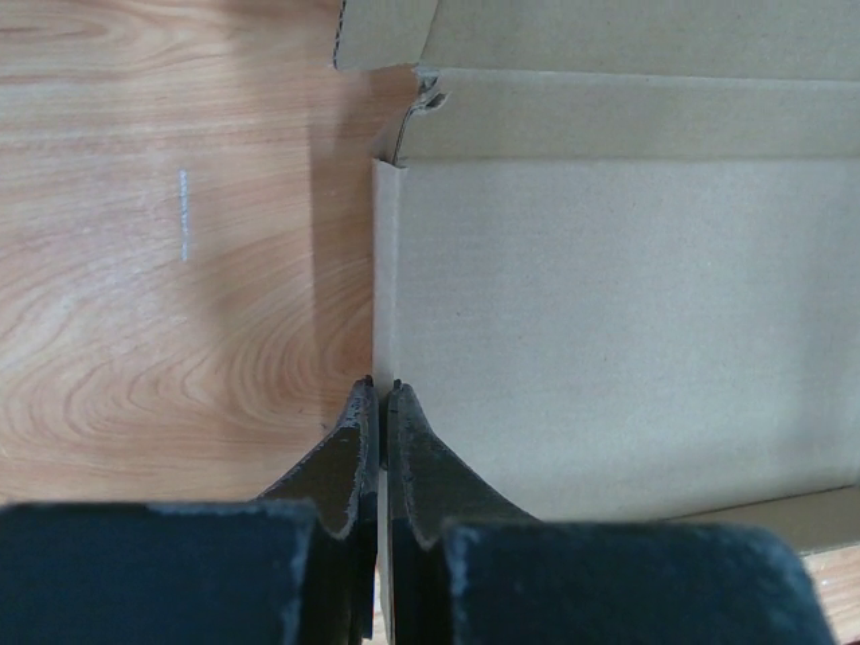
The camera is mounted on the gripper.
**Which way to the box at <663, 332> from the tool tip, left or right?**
right

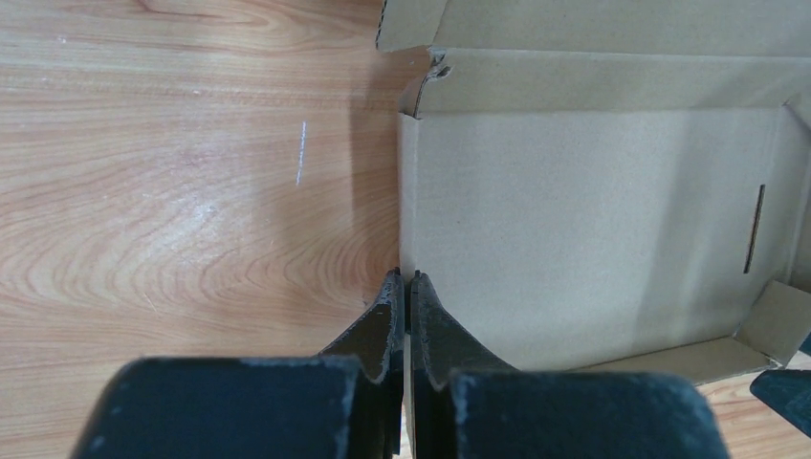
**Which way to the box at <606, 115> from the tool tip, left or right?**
right

